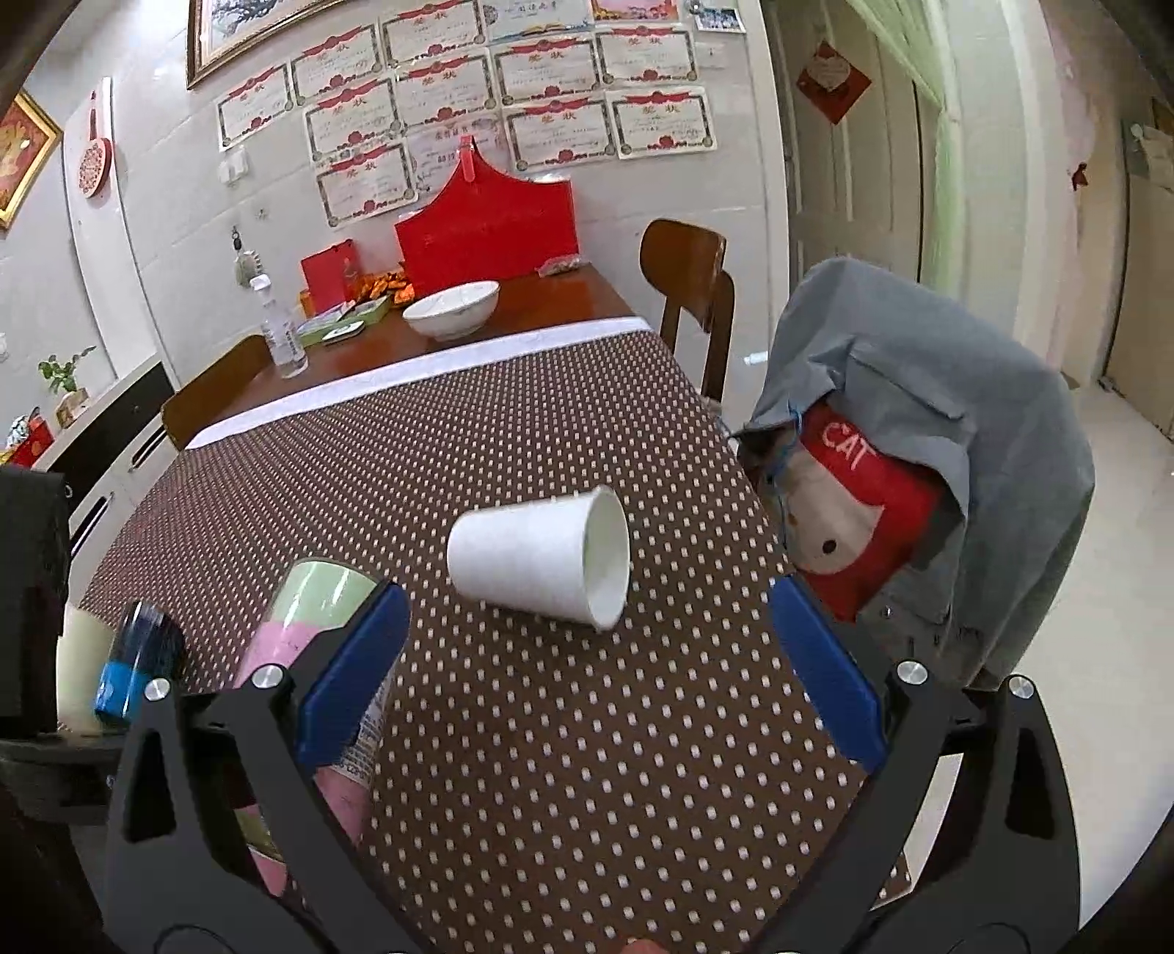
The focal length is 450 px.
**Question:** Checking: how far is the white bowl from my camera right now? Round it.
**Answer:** Maybe 64cm.

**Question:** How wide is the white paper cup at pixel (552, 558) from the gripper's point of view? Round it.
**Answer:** Just about 6cm.

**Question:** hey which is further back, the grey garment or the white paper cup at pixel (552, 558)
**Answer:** Looks like the grey garment.

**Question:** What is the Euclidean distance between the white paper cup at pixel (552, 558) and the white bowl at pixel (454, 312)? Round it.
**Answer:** Around 54cm, point to point.

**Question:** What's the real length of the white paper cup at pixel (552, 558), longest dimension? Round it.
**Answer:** Approximately 10cm.

